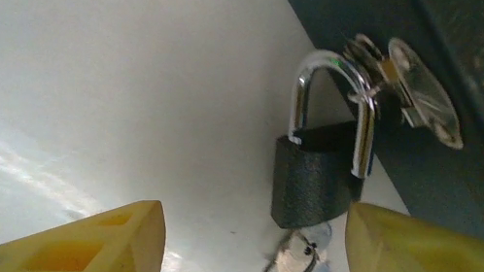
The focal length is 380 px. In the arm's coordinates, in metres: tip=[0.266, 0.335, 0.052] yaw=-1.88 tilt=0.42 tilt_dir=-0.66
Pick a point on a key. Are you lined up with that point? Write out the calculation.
Key: pixel (294, 261)
Spot straight below the gripper: (240, 175)
Offset right in the image ≈ 0.019 m
Offset up in the image ≈ -0.033 m
Image right, in the arm's axes = (cos(yaw), sin(yaw)) = (cos(-1.88), sin(-1.88)) = (-0.304, -0.953)
Image up, in the arm's axes = (-sin(yaw), cos(yaw)) = (0.953, -0.304)
Move = offset right × image right + offset up × image up = 0.019 × (-0.304, -0.953) + (-0.033) × (0.953, -0.304) = (-0.037, -0.008) m
New position = tip + move = (0.266, 0.335) + (-0.037, -0.008) = (0.229, 0.327) m
Length of the move = √((-0.037)² + (-0.008)²) = 0.038 m
Lined up (within 0.02 m)? 0.038 ≥ 0.02, so no
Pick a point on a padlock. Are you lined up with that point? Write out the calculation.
Padlock: pixel (317, 172)
Spot straight below the gripper: (240, 175)
Offset right in the image ≈ 0.019 m
Offset up in the image ≈ 0.007 m
Image right, in the arm's axes = (cos(yaw), sin(yaw)) = (cos(-1.88), sin(-1.88)) = (-0.304, -0.953)
Image up, in the arm's axes = (-sin(yaw), cos(yaw)) = (0.953, -0.304)
Move = offset right × image right + offset up × image up = 0.019 × (-0.304, -0.953) + 0.007 × (0.953, -0.304) = (0.001, -0.020) m
New position = tip + move = (0.266, 0.335) + (0.001, -0.020) = (0.267, 0.315) m
Length of the move = √(0.001² + (-0.020)²) = 0.02002 m
Lined up (within 0.02 m)? 0.02002 ≥ 0.02, so no
